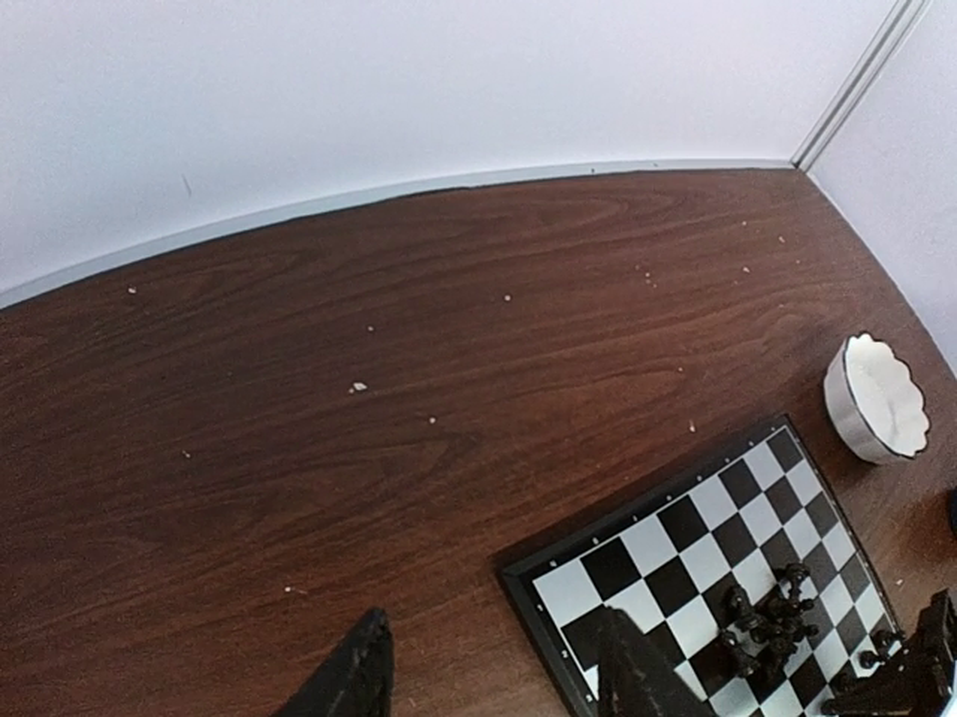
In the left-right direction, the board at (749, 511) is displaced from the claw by 19 cm right.
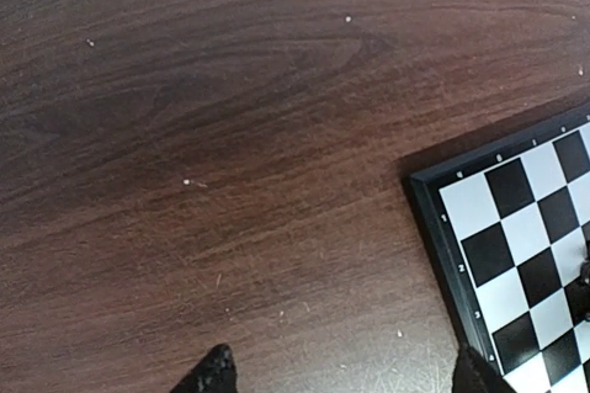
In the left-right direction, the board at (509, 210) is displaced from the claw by 10 cm right.
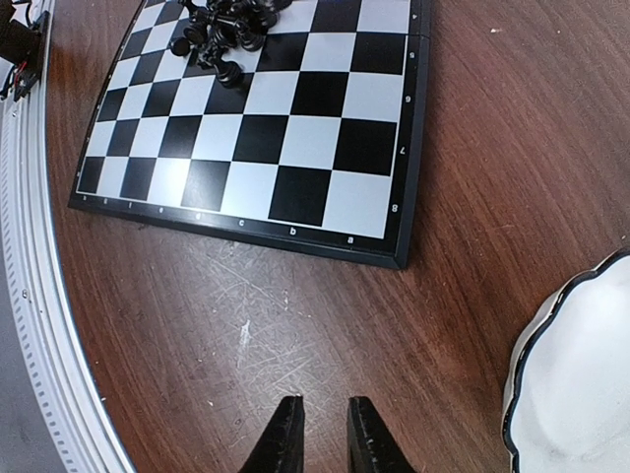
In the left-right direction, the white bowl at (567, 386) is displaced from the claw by 14 cm right.
